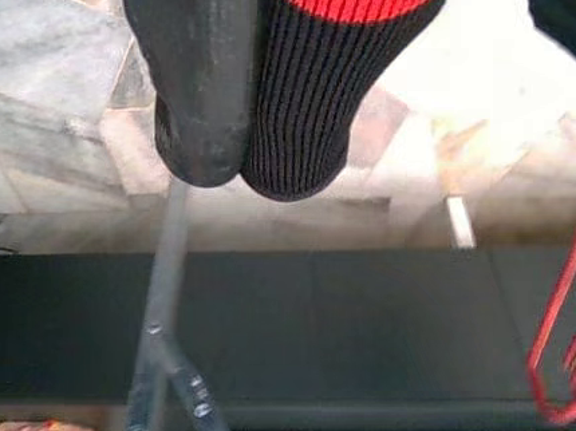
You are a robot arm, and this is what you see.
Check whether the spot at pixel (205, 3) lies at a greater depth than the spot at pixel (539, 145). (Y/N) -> N.
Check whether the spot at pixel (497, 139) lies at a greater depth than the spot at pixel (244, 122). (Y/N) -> Y.
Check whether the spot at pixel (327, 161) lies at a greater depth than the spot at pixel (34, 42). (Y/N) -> N.
